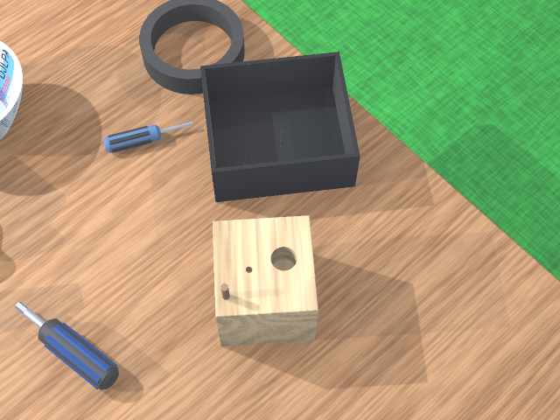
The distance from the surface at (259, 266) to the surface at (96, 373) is 149 millimeters.
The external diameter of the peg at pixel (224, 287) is 6 millimeters.
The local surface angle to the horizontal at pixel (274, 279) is 0 degrees.
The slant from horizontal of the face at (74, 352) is 7 degrees.
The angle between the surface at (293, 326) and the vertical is 0 degrees.
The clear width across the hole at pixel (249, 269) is 5 millimeters.
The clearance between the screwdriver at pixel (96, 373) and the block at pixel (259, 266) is 81 millimeters.
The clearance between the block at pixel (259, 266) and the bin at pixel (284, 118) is 52 millimeters.
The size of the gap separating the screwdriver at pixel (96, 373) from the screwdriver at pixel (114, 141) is 154 millimeters.
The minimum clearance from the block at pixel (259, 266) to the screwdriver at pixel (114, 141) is 125 millimeters.
